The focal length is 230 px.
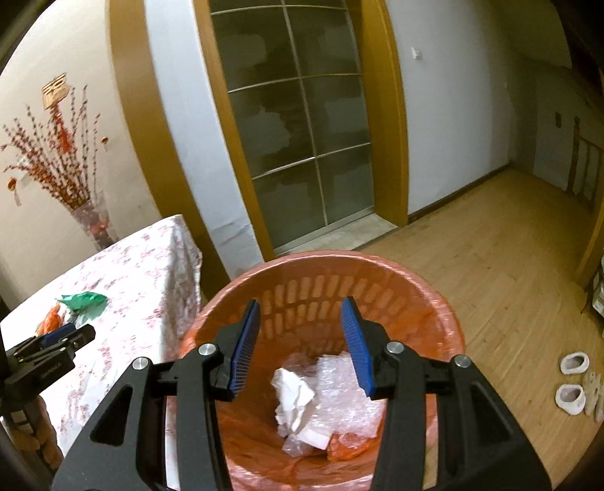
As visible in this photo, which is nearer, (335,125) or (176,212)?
(176,212)

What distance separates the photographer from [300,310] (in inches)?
13.48

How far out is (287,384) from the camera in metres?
0.259

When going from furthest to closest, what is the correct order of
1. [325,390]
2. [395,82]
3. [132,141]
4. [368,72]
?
[368,72], [395,82], [132,141], [325,390]

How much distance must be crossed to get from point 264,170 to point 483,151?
221.3 centimetres

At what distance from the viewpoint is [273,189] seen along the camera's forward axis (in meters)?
1.353

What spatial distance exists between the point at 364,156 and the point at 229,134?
1.015m

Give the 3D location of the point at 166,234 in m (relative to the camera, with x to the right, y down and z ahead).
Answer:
(-0.292, -0.024, 0.444)

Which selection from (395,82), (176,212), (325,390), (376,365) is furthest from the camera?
(395,82)

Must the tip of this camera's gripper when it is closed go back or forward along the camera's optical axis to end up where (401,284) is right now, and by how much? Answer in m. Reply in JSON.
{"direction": "forward", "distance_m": 0.118}

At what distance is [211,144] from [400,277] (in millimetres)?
867

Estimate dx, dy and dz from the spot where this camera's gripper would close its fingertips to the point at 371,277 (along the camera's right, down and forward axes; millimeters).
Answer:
(87, 3, 153)

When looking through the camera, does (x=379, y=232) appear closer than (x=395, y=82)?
No

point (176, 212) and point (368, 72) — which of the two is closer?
point (176, 212)

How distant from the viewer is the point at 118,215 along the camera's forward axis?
0.759 metres

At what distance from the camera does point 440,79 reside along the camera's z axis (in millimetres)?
1121

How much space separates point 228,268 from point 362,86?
1398 millimetres

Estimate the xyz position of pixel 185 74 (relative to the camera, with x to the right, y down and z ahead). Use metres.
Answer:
(-0.444, -0.657, 0.633)

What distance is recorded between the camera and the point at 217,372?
67mm

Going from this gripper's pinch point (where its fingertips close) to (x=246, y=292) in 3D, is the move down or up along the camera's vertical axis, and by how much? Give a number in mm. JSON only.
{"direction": "down", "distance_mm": 24}

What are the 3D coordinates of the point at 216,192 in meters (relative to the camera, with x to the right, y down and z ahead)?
(-0.360, -0.225, 0.931)

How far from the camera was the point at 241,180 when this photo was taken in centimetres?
94.1

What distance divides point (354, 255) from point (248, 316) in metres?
0.203

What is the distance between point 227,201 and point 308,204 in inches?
25.78

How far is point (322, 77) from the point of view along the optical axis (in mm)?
1120

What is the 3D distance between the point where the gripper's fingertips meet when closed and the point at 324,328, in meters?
0.256

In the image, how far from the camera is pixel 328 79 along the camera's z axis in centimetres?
114.1
